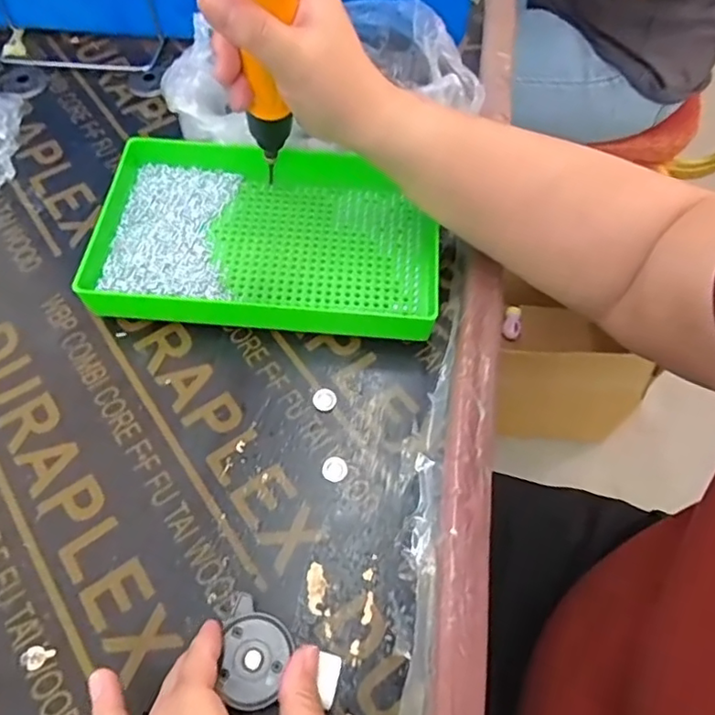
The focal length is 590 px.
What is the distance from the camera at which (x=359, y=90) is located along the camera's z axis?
13.34 inches

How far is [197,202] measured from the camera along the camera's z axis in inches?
18.03

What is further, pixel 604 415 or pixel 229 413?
pixel 604 415

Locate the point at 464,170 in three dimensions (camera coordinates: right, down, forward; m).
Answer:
(0.067, -0.118, 0.371)

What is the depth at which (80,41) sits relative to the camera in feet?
1.874

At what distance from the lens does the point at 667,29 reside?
814mm

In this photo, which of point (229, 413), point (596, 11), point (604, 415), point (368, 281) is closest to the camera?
point (229, 413)

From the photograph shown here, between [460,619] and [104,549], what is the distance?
0.691 ft

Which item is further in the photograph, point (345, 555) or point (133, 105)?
point (133, 105)

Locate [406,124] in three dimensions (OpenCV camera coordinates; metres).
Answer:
(0.030, -0.141, 0.356)

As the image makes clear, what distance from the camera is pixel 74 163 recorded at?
499 mm

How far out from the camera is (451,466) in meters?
0.370

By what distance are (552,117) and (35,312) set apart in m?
0.795

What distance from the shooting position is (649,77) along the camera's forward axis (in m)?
0.833

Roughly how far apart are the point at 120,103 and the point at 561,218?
40.7 cm

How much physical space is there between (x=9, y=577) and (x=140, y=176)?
11.84 inches

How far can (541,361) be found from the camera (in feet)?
2.967

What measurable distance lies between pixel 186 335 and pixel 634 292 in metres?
0.303

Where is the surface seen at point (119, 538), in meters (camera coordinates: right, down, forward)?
(-0.143, 0.109, 0.352)

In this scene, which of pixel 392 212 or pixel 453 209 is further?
pixel 392 212

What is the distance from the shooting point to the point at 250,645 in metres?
0.304

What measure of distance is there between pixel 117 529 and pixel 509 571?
31.5cm

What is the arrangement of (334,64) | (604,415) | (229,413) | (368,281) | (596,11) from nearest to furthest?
(334,64)
(229,413)
(368,281)
(596,11)
(604,415)
